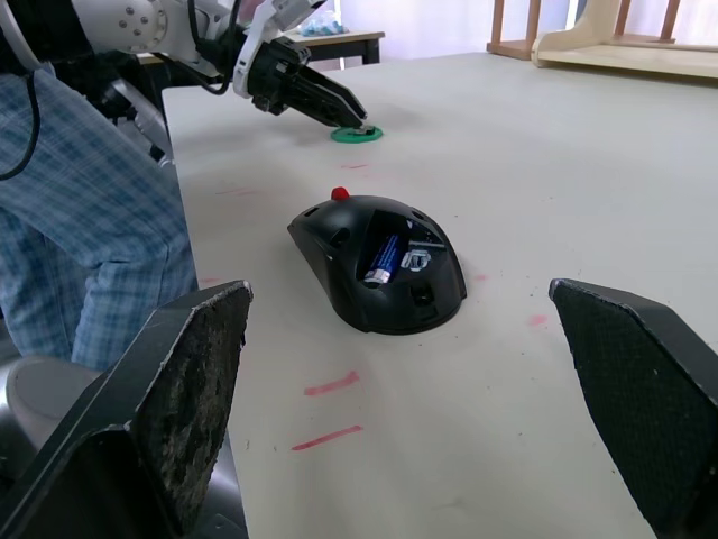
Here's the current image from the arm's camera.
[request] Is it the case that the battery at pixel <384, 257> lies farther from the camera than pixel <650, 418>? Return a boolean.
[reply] true
